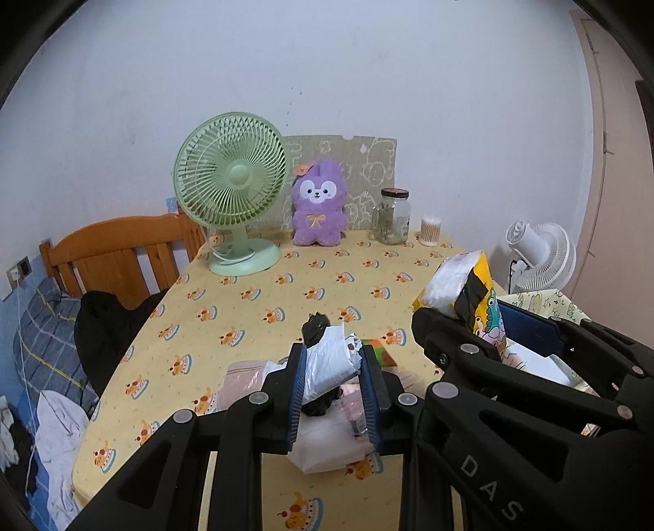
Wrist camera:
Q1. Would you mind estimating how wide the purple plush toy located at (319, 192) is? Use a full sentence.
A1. The width across the purple plush toy located at (319, 192) works out to 12.6 cm.

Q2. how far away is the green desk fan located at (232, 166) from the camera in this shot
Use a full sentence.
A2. From the lens, the green desk fan located at (232, 166) is about 35.7 cm away.

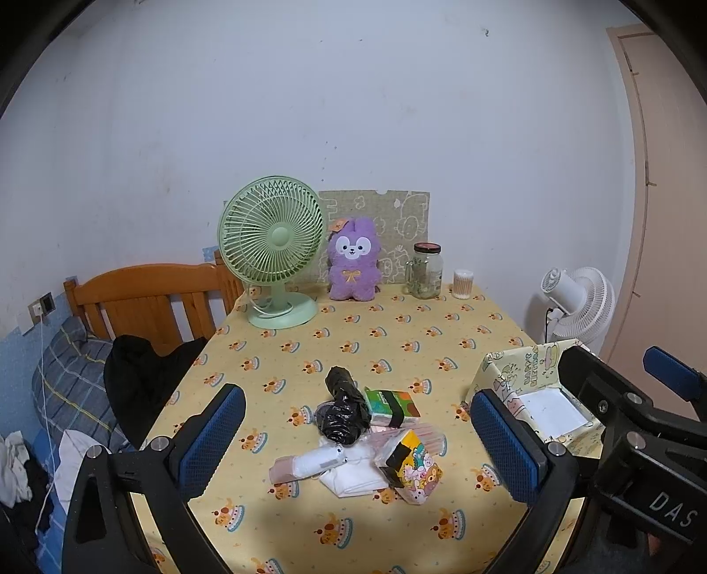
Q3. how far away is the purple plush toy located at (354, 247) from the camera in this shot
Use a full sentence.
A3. From the lens, the purple plush toy located at (354, 247) is about 68.5 cm away.

